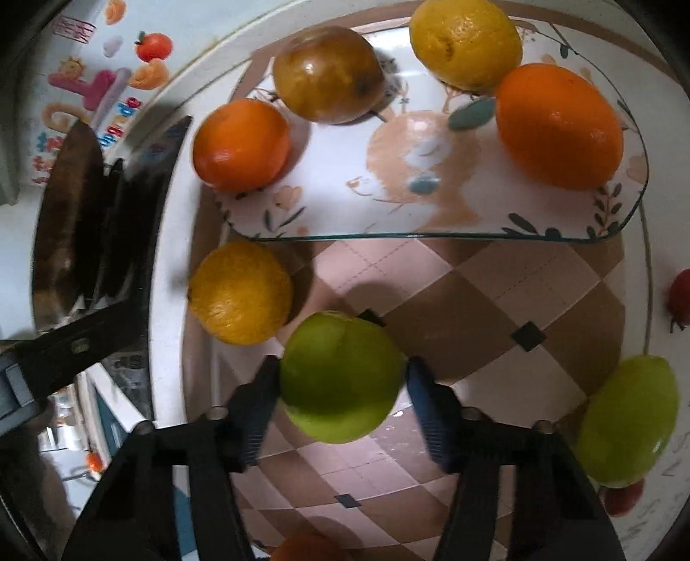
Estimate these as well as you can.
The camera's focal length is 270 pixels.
Looking at the large green fruit at 341,367, how wide is it? Roughly is fine. Don't use digits. Five centimetres.
Which is nearest the camera out of the flower-patterned plate at 393,172 and the large green fruit at 341,367? The large green fruit.
Between the large green fruit at 341,367 and the flower-patterned plate at 393,172, what's the distance? Roughly is fine. Don't use digits. Ten centimetres.
